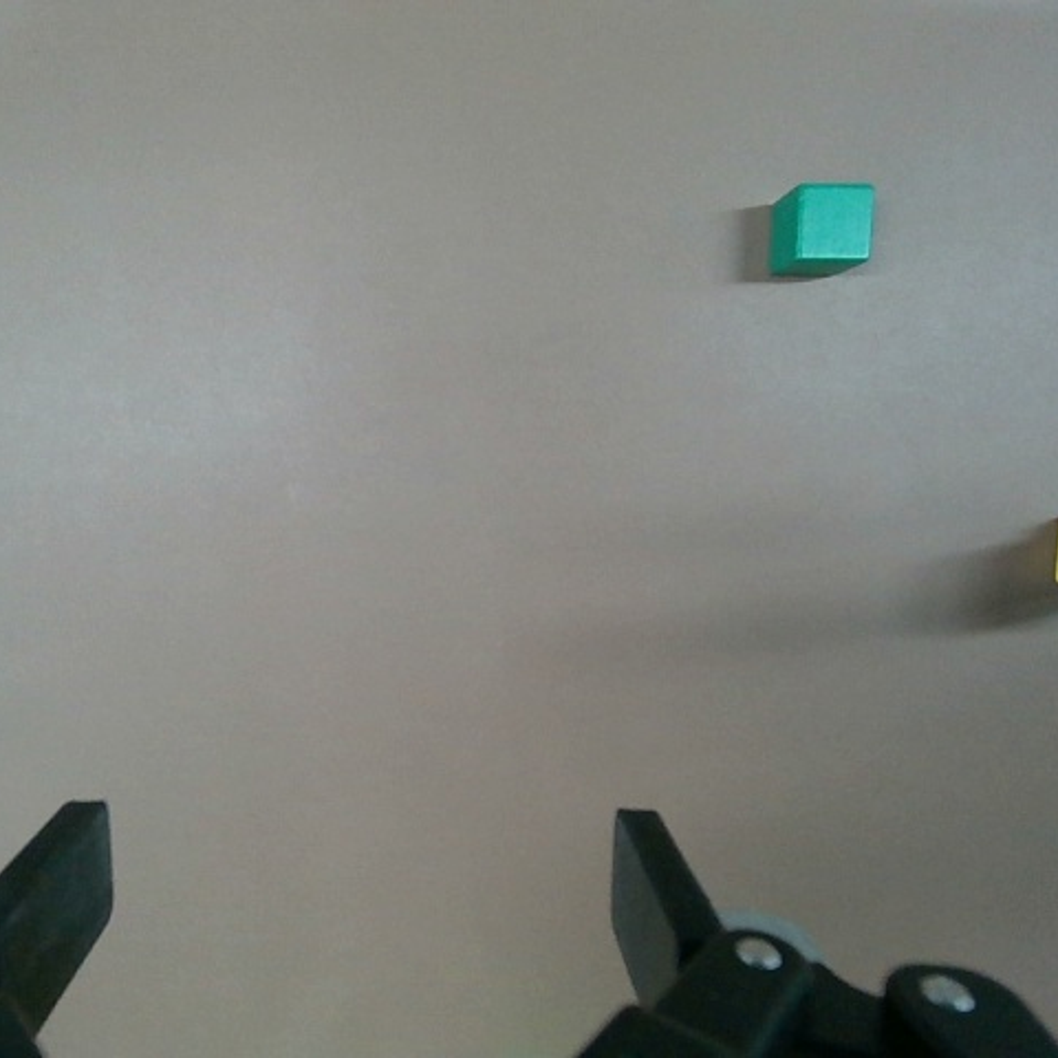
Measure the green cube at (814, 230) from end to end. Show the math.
True span ≈ 6.4 cm
Opposite edges: (770, 230), (871, 230)
Span in the image = 871 - 770 = 101 px
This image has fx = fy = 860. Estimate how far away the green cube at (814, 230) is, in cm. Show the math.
Depth = focal length * true span / span in the image = 860 * 6.4 / 101 = 54.5 cm
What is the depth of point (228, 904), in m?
0.671
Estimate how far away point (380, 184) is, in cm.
61.1
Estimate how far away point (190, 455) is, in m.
0.636
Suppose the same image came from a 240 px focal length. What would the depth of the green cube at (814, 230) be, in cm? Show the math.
Depth = focal length * true span / span in the image = 240 * 6.4 / 101 = 15.2 cm
